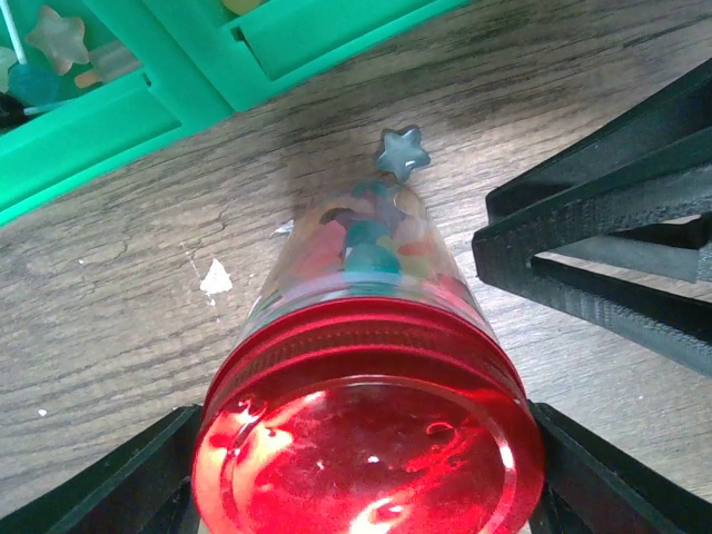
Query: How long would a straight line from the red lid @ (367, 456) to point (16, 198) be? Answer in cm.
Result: 15.2
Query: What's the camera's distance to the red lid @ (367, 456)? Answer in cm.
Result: 7.6
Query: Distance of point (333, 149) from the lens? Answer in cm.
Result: 17.9
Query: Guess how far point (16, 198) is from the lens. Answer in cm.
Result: 14.9
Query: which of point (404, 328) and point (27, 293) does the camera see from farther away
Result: point (27, 293)
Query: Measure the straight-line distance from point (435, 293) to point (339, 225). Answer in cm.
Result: 4.6
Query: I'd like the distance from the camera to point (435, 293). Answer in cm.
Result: 8.8
